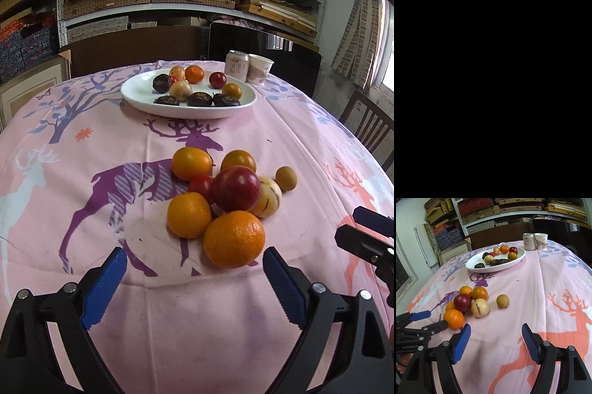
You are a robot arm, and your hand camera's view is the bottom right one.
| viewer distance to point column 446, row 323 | 14.9 cm |
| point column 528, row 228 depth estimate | 89.6 cm |
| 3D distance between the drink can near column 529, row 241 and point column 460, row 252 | 113.8 cm |
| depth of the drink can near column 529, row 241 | 38.5 cm |
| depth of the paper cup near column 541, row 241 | 36.0 cm |
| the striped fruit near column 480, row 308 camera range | 18.5 cm |
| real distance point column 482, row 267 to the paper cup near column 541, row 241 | 31.9 cm |
